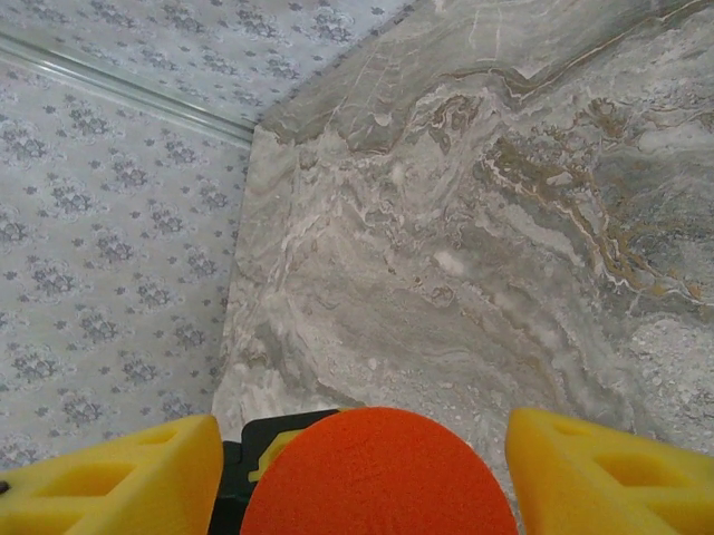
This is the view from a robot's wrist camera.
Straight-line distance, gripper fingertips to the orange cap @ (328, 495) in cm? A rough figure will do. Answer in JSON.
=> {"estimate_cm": 2}
